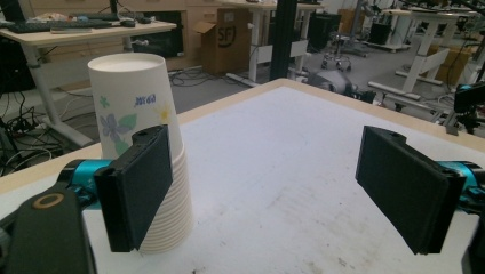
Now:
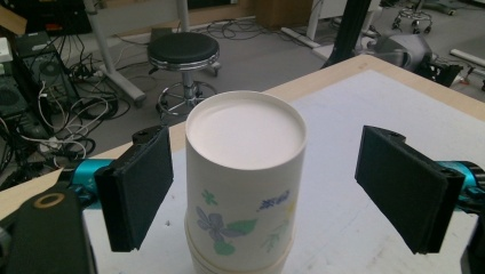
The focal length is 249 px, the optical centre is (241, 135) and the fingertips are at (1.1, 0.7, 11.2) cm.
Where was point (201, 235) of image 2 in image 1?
[108, 142]
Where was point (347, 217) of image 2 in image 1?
[254, 179]
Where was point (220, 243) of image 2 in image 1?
[118, 143]
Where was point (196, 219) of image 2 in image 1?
[101, 130]
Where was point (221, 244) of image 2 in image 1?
[119, 144]
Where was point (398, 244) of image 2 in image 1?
[293, 191]
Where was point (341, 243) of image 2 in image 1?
[248, 196]
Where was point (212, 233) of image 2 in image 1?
[111, 135]
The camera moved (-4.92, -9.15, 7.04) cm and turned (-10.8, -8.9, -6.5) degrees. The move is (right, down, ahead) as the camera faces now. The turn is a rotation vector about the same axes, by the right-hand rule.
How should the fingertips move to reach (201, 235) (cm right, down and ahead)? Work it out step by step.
Same point in image 1: (108, 142)
Lens distortion: small
With the camera's turn undone = (108, 142) rotated by (10.8, 8.9, 6.5) degrees = (155, 83)
Parallax in y = 83 − 235 = -152 px
Pixels from centre = 83 − 135 = -52 px
Depth = (focal length × move down − pixels from centre × move ahead) ÷ parallax = (249 × (-9.15) − (-52) × 7.04) ÷ (-152) = (-2278.35 − (-366.08)) ÷ (-152) = -1912.27 ÷ (-152) = 12.6 cm
Right of the camera = (x − centre x) × depth ÷ focal length = (201 − 241) × 12.6 ÷ 249 = -2.0 cm
Down from the camera = (y − centre y) × depth ÷ focal length = (235 − 135) × 12.6 ÷ 249 = 5.1 cm
From the fingertips = (right, down, depth) − fingertips = (-2.0, 5.1, 12.6) − (1.1, 0.7, 11.2) = (-3.1, 4.4, 1.4) cm
Would the fingertips close on that exact spot? no
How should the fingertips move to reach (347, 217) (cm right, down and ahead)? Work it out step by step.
Same point in image 1: (254, 179)
Lens distortion: small
With the camera's turn undone = (254, 179) rotated by (10.8, 8.9, 6.5) degrees = (290, 135)
Parallax in y = 135 − 217 = -82 px
Pixels from centre = 135 − 135 = 0 px
Depth = (focal length × move down − pixels from centre × move ahead) ÷ parallax = (249 × (-9.15) − 0 × 7.04) ÷ (-82) = (-2278.35 − 0) ÷ (-82) = -2278.35 ÷ (-82) = 27.8 cm
Right of the camera = (x − centre x) × depth ÷ focal length = (347 − 241) × 27.8 ÷ 249 = 11.8 cm
Down from the camera = (y − centre y) × depth ÷ focal length = (217 − 135) × 27.8 ÷ 249 = 9.2 cm
From the fingertips = (right, down, depth) − fingertips = (11.8, 9.2, 27.8) − (1.1, 0.7, 11.2) = (10.7, 8.5, 16.6) cm
Would the fingertips close on that exact spot? no
